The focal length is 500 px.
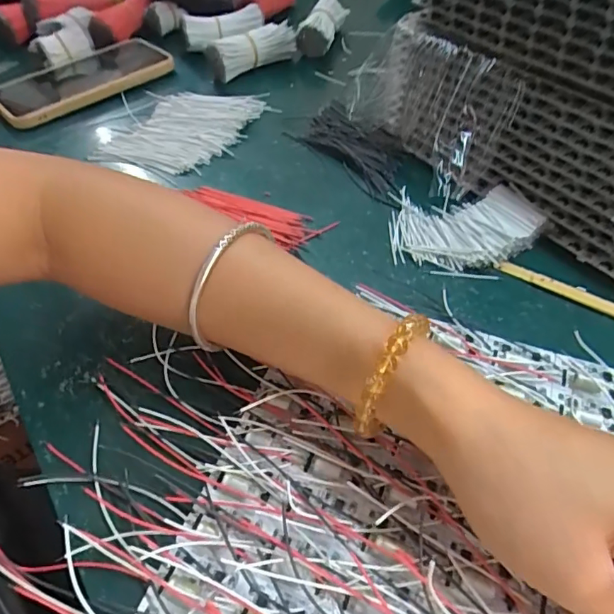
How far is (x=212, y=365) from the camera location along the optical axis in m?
0.267

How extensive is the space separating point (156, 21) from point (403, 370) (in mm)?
554

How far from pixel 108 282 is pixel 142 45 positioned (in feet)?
1.373

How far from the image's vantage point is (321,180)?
14.97 inches

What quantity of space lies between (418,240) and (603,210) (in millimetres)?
111

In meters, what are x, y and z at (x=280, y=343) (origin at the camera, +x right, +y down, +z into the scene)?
(-0.011, 0.015, 0.202)

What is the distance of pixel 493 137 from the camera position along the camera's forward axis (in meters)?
0.344

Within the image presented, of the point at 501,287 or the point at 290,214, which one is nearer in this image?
the point at 501,287

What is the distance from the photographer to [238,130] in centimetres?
41.7

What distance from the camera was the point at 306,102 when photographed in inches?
17.28

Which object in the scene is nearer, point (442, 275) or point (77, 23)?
point (442, 275)

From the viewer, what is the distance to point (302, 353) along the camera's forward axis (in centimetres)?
20.4

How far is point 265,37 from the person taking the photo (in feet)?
1.621

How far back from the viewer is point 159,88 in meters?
0.465

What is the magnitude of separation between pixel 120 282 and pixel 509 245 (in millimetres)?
229

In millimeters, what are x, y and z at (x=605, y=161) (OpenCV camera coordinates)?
(176, -86, 295)

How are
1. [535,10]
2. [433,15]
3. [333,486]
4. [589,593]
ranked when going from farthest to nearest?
[433,15]
[535,10]
[333,486]
[589,593]

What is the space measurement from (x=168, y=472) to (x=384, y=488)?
0.315 feet

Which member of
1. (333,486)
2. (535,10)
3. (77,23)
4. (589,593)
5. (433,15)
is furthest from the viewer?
(77,23)

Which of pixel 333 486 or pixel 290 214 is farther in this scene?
pixel 290 214

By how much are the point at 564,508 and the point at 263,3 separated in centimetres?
59.7

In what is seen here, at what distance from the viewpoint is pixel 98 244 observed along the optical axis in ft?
0.744

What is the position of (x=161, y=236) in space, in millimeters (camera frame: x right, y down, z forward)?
(-65, -32, 224)
